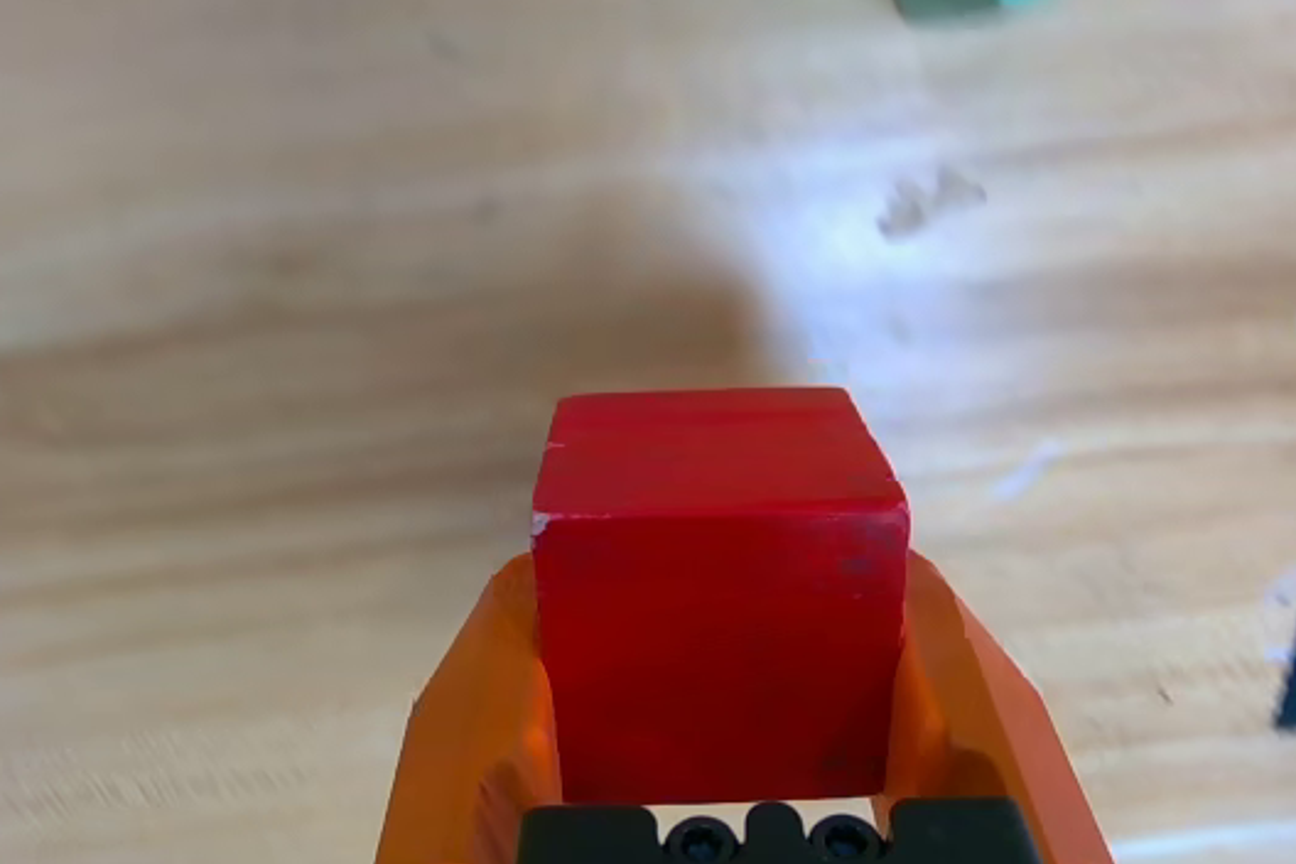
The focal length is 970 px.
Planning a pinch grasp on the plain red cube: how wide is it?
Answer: 41 millimeters.
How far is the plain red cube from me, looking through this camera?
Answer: 106 millimeters.
